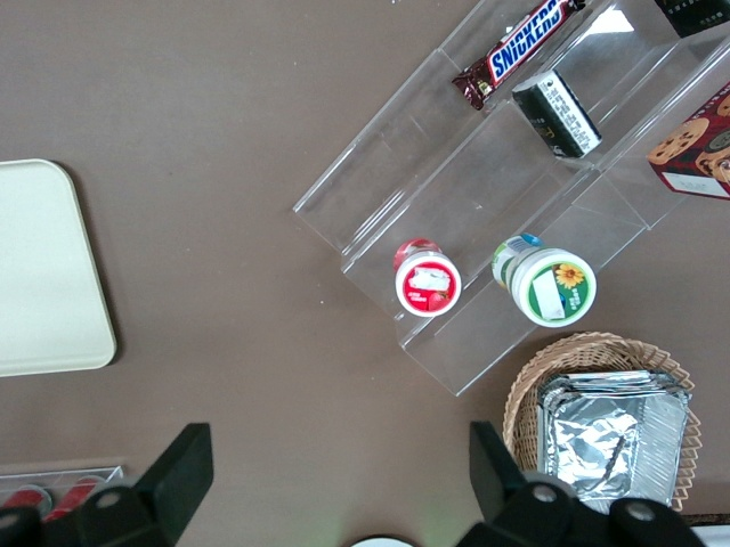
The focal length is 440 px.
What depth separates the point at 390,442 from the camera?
612 millimetres

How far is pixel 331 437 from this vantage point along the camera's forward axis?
0.610 m

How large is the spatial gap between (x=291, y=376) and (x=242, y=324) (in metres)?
0.096

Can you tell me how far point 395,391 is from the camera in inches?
23.26

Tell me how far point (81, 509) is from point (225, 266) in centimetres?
47.0

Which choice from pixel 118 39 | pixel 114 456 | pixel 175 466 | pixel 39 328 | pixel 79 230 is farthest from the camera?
pixel 114 456

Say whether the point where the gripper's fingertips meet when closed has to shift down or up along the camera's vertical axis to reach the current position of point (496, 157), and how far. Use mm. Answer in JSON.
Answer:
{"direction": "up", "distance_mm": 176}

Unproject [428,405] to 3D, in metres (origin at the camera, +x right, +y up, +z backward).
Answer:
(0.079, -0.178, -0.596)

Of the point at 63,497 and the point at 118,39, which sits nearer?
the point at 118,39

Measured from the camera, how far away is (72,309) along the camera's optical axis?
0.558 meters

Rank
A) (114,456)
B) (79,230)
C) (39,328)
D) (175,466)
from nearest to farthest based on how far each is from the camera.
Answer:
(175,466)
(79,230)
(39,328)
(114,456)

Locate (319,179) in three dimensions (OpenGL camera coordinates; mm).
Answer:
(-59, 111, -514)

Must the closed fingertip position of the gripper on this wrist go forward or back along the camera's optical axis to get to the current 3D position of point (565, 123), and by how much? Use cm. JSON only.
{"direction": "forward", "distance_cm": 20.7}

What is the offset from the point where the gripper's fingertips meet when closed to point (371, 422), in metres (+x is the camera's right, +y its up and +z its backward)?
(0.011, -0.150, -0.449)

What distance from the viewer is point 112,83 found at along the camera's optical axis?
48.7 cm

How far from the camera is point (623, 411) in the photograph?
0.539m

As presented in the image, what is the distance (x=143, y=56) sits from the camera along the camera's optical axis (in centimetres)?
47.9

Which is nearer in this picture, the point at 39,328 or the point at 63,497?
the point at 39,328

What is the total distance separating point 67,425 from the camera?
0.606 metres

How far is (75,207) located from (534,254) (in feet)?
1.694

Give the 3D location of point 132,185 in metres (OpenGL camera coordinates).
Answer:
(-0.281, 0.106, -0.517)

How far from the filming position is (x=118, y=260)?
0.542 metres

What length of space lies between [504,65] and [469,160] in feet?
0.321

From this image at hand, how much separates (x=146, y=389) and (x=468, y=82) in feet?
1.820

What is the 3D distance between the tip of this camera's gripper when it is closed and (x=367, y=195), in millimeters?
393

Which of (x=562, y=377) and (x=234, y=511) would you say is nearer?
(x=562, y=377)

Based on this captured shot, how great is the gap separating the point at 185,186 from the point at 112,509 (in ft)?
1.580
